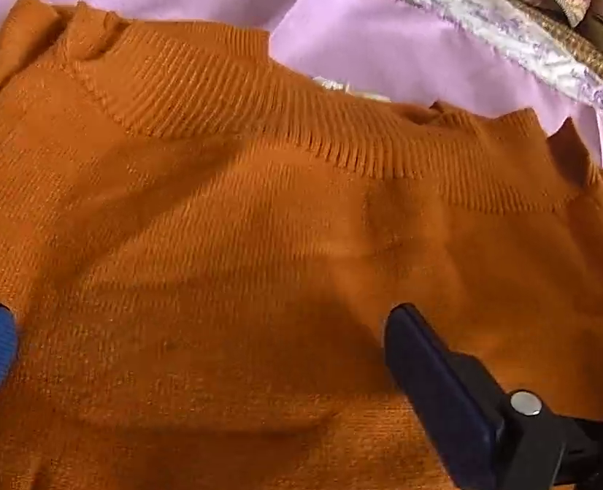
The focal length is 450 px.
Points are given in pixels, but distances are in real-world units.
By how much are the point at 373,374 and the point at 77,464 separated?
77 millimetres

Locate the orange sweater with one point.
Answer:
[240, 259]

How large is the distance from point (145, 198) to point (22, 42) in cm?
8.2

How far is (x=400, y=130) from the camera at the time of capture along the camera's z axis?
185 millimetres

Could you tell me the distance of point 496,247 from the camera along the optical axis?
170mm

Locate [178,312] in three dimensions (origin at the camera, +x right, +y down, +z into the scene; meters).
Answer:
(-0.031, 0.018, 0.113)

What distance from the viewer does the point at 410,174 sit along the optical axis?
0.169 metres

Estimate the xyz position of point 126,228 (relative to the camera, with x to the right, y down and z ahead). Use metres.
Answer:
(-0.049, -0.004, 0.121)

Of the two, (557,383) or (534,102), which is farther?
(534,102)

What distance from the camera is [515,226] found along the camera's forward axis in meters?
0.187

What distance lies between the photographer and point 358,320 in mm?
127

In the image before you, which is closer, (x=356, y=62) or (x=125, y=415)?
(x=125, y=415)

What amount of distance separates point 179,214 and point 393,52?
0.200 m

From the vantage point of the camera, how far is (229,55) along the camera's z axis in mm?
181

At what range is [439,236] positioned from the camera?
15.5 centimetres

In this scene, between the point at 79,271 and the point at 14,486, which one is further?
the point at 79,271

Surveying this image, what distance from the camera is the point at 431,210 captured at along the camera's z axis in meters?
0.161

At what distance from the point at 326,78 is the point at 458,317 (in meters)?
0.153
